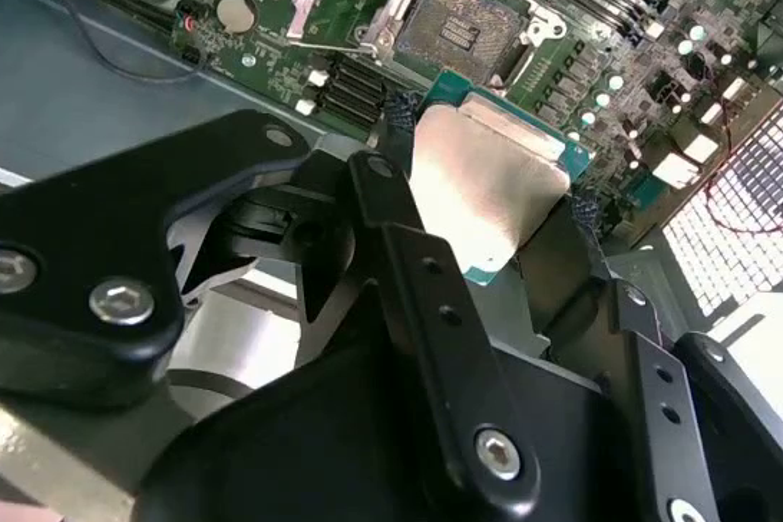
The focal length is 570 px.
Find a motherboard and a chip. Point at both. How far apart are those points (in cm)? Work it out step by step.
Motherboard: at (603, 0), depth ≈ 30.5 cm
Chip: at (459, 30), depth ≈ 31.6 cm
Gap in the image plane ≈ 7.8 cm
Depth gap = 31.6 - 30.5 = 1.1 cm
Straight-line distance = √(gap in the image plane² + depth gap²) = √(7.8² + 1.1²) = 7.9 cm
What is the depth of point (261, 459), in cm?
5.7
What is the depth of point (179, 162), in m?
0.087
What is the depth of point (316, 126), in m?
0.350
